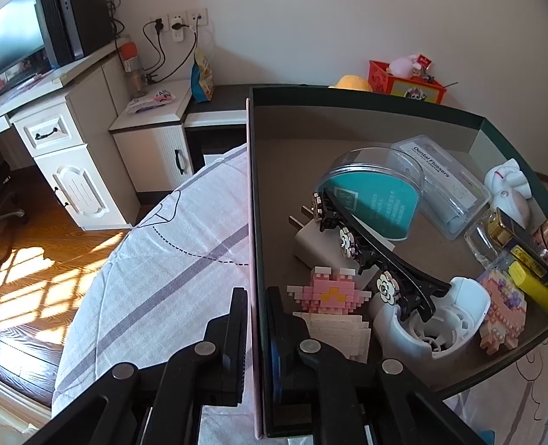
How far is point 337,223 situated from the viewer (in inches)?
5.51

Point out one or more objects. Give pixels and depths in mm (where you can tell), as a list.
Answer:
- white round plastic holder (437, 323): 105 mm
- pale striped bedspread (153, 270): 156 mm
- white plug charger (312, 240): 145 mm
- teal insert (373, 189): 151 mm
- shallow dark-green cardboard tray (363, 97): 219 mm
- white figurine (511, 189)

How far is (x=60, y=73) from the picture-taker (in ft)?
1.76

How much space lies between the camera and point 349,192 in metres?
0.16

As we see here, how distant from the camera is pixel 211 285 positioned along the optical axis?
0.502 ft

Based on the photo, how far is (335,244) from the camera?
0.14m

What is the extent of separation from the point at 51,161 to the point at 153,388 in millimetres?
1051

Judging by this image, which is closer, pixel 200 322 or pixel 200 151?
pixel 200 322

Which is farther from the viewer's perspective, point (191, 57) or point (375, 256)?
point (191, 57)

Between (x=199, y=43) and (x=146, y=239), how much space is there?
44.76 inches

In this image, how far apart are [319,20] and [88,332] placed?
1.27 metres

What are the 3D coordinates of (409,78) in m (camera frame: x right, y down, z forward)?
(0.613, -0.633, 0.940)

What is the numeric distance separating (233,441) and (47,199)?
1.73m

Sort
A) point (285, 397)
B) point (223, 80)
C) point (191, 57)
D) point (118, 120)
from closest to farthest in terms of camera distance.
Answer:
point (285, 397) → point (118, 120) → point (191, 57) → point (223, 80)

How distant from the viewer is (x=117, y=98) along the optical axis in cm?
85.5

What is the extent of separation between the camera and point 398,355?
3.47 inches

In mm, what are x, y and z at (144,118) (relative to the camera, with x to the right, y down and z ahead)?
(-470, -388, 844)

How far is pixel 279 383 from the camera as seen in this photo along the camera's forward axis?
0.214ft
